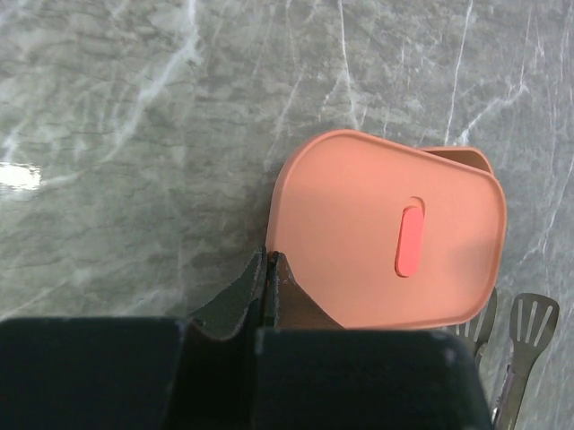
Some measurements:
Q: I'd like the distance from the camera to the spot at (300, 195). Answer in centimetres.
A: 15.4cm
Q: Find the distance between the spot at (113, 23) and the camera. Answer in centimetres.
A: 16.6cm
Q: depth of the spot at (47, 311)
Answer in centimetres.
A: 15.4cm
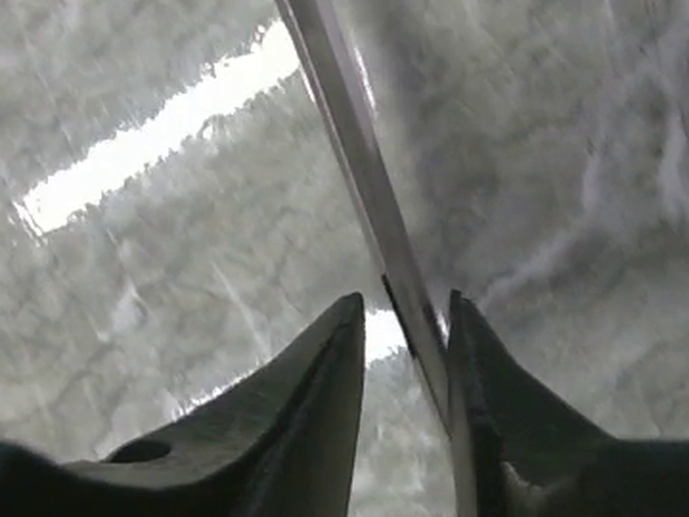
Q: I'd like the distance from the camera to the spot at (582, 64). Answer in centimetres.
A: 13.4cm
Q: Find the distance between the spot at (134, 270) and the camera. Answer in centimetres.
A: 17.3cm
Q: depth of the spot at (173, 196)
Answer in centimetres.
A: 16.3cm
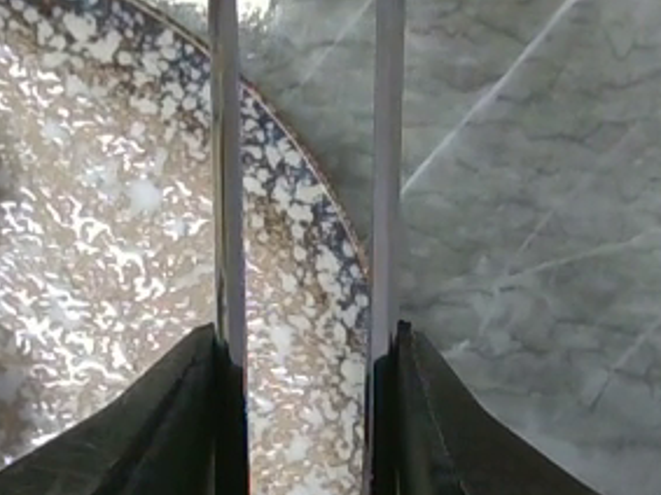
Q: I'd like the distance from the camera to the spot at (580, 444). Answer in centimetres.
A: 25.0cm
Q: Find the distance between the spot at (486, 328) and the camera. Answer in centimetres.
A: 24.8cm
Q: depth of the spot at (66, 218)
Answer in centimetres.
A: 24.0cm
